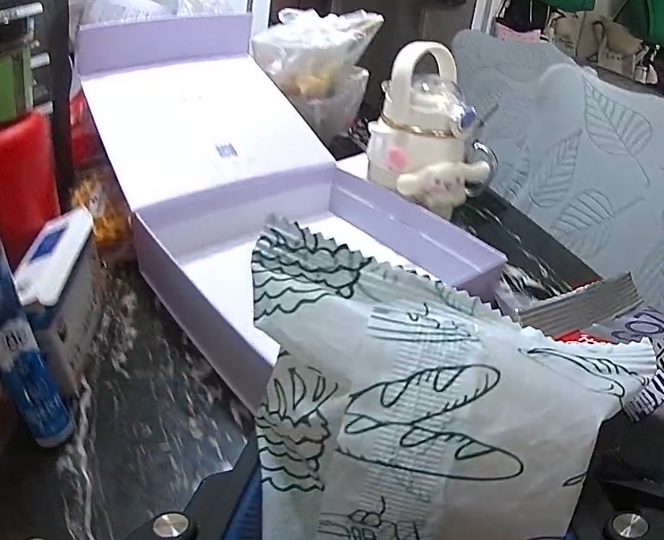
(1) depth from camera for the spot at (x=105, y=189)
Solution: 17.0 inches from the camera.
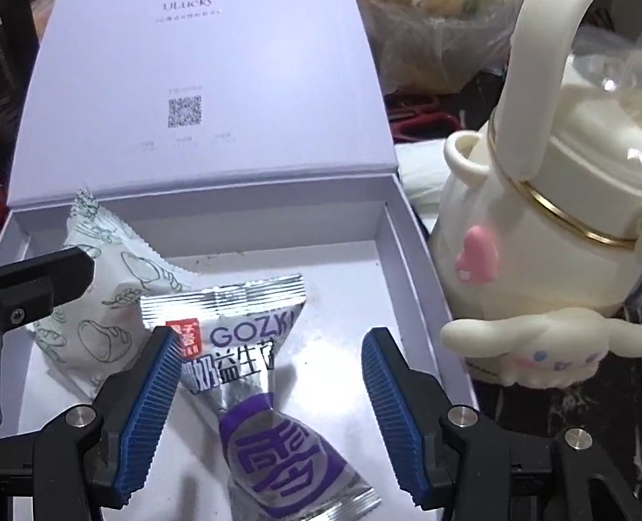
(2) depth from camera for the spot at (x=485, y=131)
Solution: 5.8 inches from the camera.
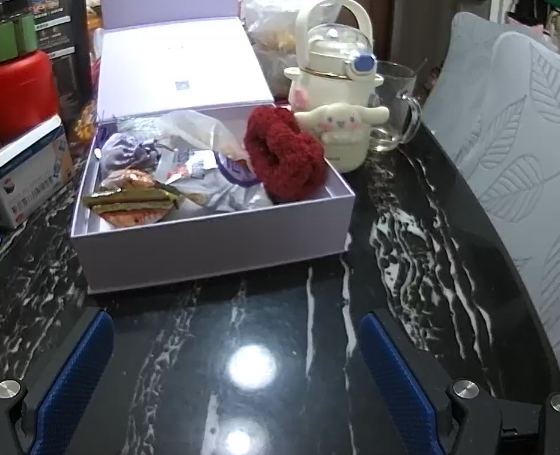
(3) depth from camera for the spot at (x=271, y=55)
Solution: 22.3 inches from the camera.
